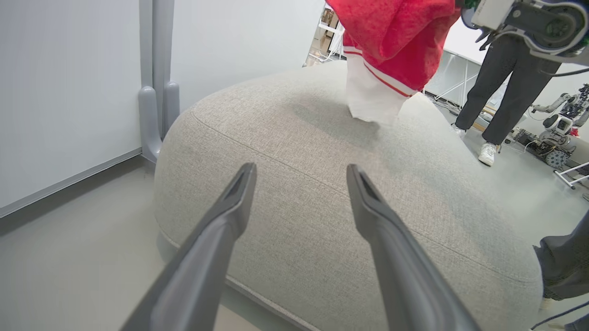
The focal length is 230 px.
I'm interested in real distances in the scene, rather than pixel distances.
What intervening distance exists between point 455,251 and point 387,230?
0.751 feet

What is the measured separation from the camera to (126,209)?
19.25 inches

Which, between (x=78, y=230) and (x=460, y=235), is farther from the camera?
(x=78, y=230)

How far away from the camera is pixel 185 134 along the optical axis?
291 mm

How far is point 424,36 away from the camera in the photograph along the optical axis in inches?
10.11

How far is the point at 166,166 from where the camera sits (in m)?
0.307

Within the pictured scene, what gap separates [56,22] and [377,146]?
1.624 ft

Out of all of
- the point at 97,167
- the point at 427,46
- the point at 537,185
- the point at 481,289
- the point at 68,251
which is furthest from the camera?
the point at 537,185

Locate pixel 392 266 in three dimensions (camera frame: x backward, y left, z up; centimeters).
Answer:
(-6.4, -2.8, -3.1)

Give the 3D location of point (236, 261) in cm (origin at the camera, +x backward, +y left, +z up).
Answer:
(-30.9, 7.9, -14.2)

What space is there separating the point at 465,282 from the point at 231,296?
14.85 inches

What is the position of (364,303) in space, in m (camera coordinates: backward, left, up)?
(-0.257, -0.081, -0.168)

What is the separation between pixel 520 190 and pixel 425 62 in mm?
1867

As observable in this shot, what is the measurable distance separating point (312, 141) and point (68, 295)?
18.06 inches

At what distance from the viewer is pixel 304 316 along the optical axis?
31.0 cm

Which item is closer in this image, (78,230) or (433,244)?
(433,244)

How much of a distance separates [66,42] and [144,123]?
219mm

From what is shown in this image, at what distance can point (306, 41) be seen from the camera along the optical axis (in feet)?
3.873

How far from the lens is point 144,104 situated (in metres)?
0.495

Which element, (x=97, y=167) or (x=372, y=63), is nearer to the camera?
(x=372, y=63)

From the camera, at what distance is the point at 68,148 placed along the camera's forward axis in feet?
1.301

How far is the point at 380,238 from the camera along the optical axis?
0.073 metres

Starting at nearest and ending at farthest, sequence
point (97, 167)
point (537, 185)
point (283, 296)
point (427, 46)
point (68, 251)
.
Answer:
point (427, 46) < point (283, 296) < point (68, 251) < point (97, 167) < point (537, 185)
